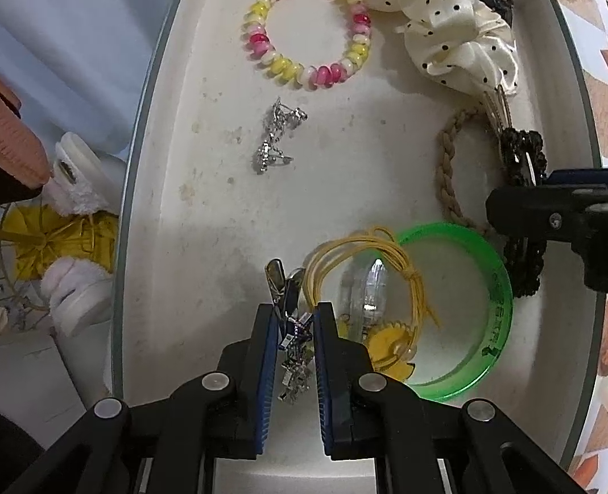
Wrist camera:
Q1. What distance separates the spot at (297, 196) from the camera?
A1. 5.8 in

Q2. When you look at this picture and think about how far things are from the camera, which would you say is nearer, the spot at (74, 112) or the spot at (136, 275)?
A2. the spot at (136, 275)

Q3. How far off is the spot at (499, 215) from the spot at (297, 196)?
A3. 3.4 in

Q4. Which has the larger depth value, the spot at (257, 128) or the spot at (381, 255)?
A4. the spot at (257, 128)

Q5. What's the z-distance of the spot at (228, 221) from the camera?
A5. 5.7 in

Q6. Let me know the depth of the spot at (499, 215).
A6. 5.1 in

